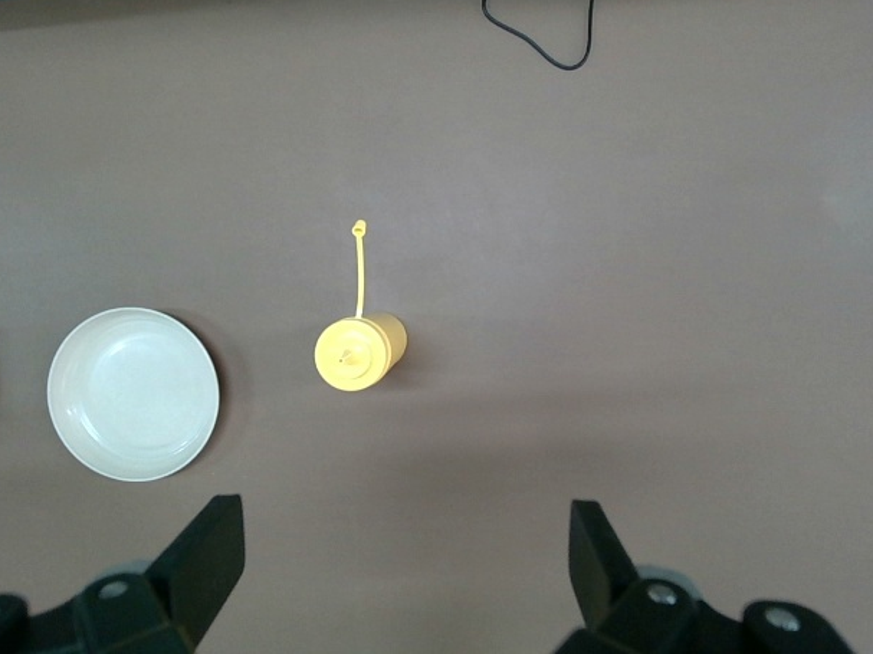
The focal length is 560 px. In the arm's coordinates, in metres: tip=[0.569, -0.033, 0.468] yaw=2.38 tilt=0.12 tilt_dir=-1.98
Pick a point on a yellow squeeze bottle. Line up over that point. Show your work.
Yellow squeeze bottle: pixel (360, 348)
Where the gripper would land: (452, 362)
Error right in the picture ≈ -0.071 m
Error up in the picture ≈ 0.029 m
Picture right, in the arm's axes = (cos(yaw), sin(yaw)) = (cos(2.38), sin(2.38)) = (-0.724, 0.690)
Picture up, in the arm's axes = (-sin(yaw), cos(yaw)) = (-0.690, -0.724)
Move = error right · picture right + error up · picture up = -0.071 · (-0.724, 0.690) + 0.029 · (-0.690, -0.724) = (0.031, -0.070) m
New position = tip + move = (0.569, -0.033) + (0.031, -0.070) = (0.600, -0.103) m
Length of the move = √(0.031² + (-0.070)²) = 0.077 m
Lined up before the move (within 0.02 m)? 0.077 ≥ 0.02, so no
